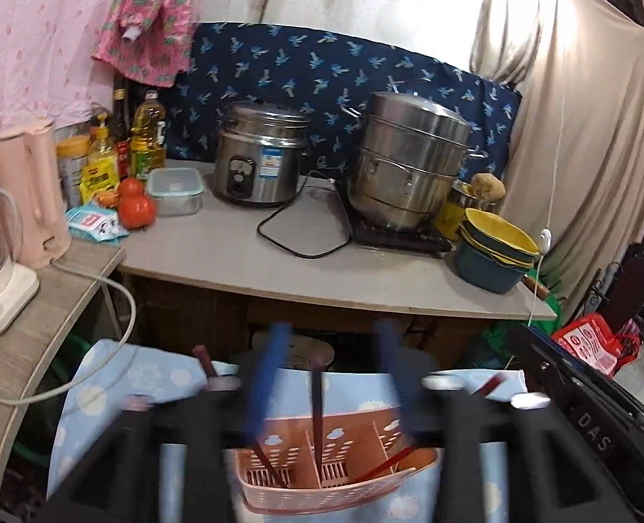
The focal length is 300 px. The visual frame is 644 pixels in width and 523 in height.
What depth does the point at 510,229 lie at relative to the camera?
72.0 cm

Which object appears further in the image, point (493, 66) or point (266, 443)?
point (493, 66)

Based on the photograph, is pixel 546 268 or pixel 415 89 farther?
pixel 546 268

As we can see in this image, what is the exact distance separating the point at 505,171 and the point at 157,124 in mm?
1133

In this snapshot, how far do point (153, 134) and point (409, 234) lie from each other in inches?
29.57

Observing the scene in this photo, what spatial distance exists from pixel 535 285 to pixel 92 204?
3.892 feet

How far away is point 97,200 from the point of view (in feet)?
1.798

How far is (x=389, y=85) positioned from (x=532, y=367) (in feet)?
3.130

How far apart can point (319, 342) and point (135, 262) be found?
27.41 inches

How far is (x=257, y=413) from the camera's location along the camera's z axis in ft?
0.251

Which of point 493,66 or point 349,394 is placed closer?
point 349,394

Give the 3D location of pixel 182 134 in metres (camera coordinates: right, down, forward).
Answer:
(-0.512, -0.454, 0.930)

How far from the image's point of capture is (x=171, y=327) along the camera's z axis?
709 mm

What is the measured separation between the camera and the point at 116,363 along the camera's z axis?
342mm

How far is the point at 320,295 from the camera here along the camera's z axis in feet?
1.761

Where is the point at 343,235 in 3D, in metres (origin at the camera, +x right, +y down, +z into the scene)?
(0.054, -0.066, 0.749)

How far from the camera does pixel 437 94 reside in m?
0.850

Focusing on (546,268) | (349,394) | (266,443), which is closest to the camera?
(266,443)

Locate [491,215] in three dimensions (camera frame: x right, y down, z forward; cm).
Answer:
(48.1, -12.7, 74.5)

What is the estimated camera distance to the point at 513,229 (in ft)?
2.341

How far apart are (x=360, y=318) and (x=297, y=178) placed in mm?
414

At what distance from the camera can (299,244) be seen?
669mm

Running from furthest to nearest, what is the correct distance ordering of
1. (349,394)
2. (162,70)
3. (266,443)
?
(162,70) → (349,394) → (266,443)
